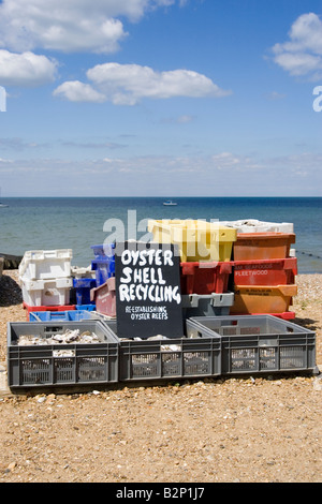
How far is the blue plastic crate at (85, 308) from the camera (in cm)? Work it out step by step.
Opposite edges: (75, 307), (95, 307)
Actual size ≈ 35.5 cm
Size in pixels = 95 - 75 = 20 px
Focal length ≈ 570 px
Depth = focal length × actual size / size in pixels = 570 × 35.5 / 20 = 1011.8 cm
